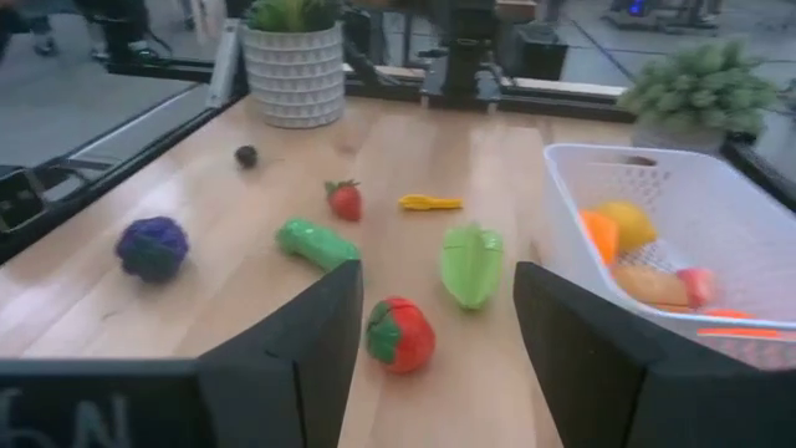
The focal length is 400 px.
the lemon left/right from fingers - Right by 0.19 m.
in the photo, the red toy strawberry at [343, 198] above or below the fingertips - Above.
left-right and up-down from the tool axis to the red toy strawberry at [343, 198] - Left by 0.06 m / down by 0.06 m.
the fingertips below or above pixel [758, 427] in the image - Above.
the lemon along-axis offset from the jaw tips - 0.22 m.
